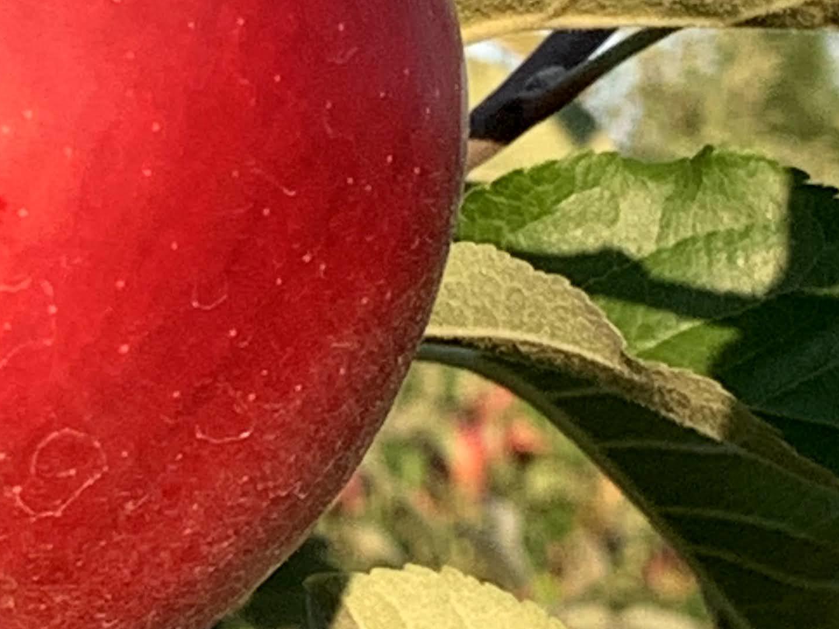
The true width of the thin twig at (547, 88) is 0.5 centimetres.
